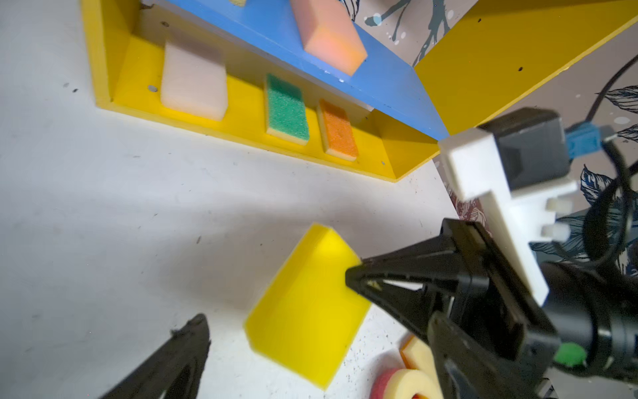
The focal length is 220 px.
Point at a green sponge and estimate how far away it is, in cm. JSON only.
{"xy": [286, 123], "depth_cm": 34.8}
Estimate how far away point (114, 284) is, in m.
0.184
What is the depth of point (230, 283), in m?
0.233
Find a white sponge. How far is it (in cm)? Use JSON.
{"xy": [193, 92], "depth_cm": 26.8}
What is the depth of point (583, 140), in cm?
10.8
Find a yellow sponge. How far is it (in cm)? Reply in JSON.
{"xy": [302, 325], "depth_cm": 15.1}
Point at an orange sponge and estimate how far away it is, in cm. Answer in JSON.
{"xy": [331, 40], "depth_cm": 23.9}
